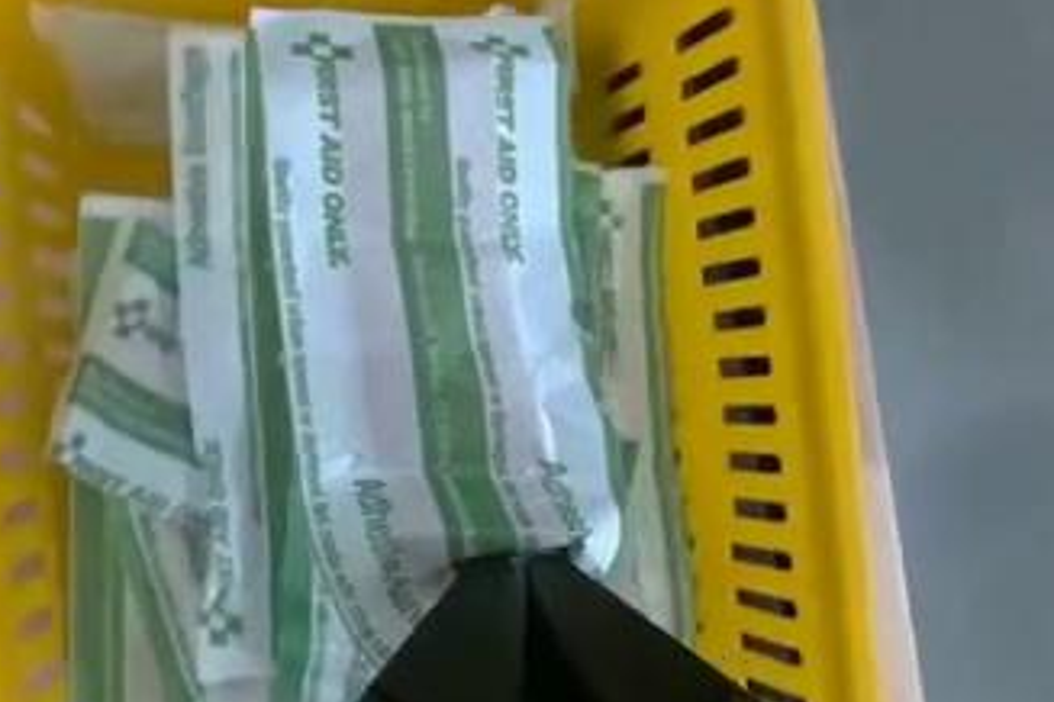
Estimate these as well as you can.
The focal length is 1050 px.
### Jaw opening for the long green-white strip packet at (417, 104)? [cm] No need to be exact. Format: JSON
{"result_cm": 3}

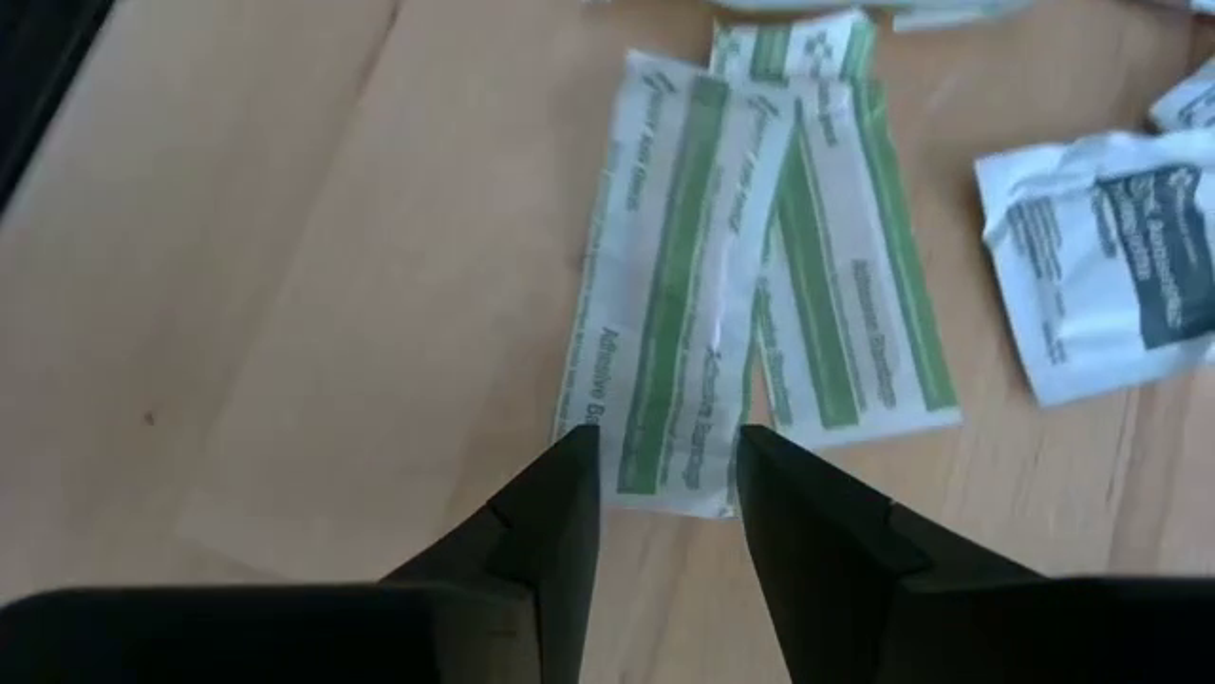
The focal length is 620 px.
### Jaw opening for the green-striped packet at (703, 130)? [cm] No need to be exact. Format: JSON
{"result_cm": 3}

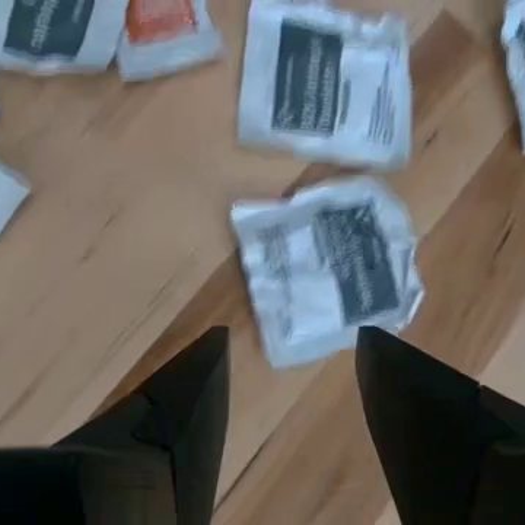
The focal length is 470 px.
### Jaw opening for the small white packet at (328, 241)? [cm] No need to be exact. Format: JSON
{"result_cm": 6}

